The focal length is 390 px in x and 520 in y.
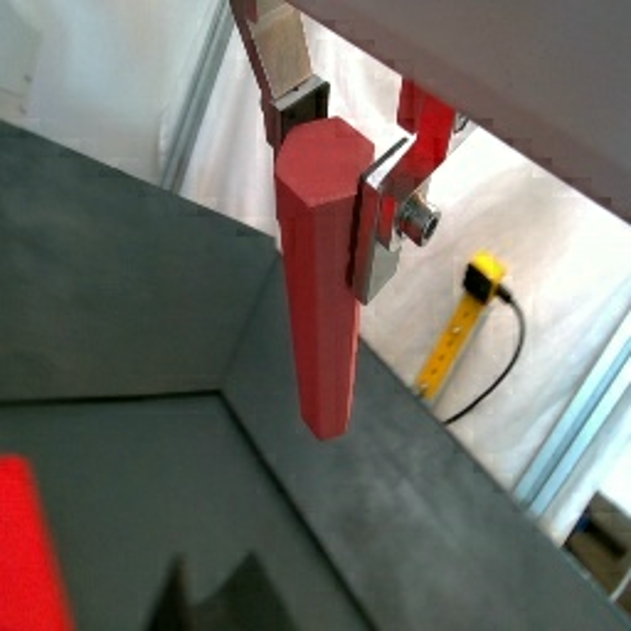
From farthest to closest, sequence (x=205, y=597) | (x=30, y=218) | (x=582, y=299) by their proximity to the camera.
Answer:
(x=582, y=299) > (x=30, y=218) > (x=205, y=597)

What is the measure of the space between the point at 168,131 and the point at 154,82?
0.09 metres

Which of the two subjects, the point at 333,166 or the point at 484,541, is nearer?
the point at 333,166

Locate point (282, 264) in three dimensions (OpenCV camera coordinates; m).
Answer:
(-0.046, -0.070, 0.681)

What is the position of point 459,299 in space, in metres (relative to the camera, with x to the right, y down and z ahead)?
(0.239, -0.022, 0.608)

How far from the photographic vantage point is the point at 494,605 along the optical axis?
41.5cm

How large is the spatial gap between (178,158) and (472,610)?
3.079 feet

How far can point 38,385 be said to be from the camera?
1.234 feet

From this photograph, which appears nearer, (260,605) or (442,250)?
(260,605)

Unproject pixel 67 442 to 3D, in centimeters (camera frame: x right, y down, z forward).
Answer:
(-23.2, 9.0, 36.9)

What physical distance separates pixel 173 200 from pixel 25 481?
331 millimetres

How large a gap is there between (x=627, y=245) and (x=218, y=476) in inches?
22.39

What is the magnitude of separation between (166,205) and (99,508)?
11.70 inches

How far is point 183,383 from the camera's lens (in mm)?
514

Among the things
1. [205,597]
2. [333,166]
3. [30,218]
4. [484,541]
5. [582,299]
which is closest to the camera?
[333,166]

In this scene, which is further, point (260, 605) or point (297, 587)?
point (297, 587)

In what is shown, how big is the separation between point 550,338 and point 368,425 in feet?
0.90

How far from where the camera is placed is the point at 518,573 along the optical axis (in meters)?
0.43

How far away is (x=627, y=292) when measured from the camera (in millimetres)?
498

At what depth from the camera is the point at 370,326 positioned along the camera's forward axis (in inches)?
26.63

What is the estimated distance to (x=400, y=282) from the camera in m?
0.65

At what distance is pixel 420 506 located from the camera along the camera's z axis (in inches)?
18.44

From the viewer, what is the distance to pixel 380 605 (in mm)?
420
